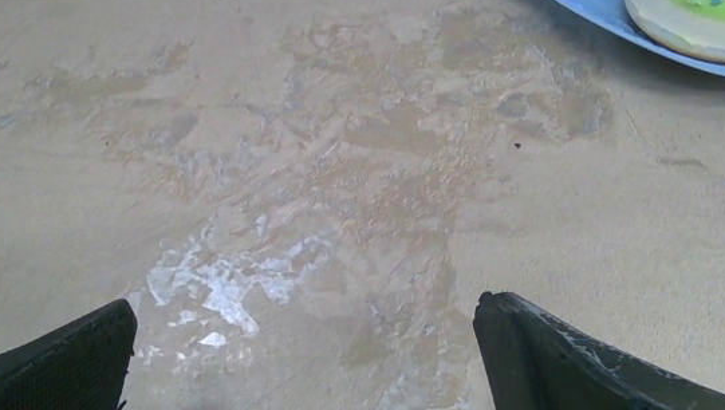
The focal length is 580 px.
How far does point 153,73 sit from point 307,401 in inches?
6.27

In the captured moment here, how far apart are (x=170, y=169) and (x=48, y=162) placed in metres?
0.050

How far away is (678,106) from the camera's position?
0.822 feet

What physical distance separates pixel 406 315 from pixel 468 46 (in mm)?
134

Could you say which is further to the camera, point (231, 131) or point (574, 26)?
point (574, 26)

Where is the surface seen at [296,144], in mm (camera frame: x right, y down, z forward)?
(-27, -25, 235)

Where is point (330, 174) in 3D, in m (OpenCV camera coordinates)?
(-0.013, -0.012, 0.227)

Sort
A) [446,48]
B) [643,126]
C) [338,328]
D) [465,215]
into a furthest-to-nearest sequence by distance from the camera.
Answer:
1. [446,48]
2. [643,126]
3. [465,215]
4. [338,328]

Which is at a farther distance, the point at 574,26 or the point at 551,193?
the point at 574,26

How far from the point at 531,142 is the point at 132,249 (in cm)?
16.2

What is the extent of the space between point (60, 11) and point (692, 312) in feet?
0.984

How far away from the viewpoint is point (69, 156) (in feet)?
0.749

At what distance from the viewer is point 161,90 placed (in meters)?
0.248

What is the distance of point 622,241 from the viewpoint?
21.5 cm

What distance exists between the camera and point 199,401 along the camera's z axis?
0.180 meters

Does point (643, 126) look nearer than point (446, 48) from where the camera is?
Yes

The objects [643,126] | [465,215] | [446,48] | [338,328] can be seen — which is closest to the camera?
[338,328]

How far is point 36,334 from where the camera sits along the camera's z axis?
190 mm

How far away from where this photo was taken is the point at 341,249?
210mm

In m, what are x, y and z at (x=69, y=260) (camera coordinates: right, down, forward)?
(-0.107, 0.020, 0.204)

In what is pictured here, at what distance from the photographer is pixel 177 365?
0.611 feet

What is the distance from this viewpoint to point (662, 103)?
251 mm

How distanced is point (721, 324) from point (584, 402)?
14.0cm
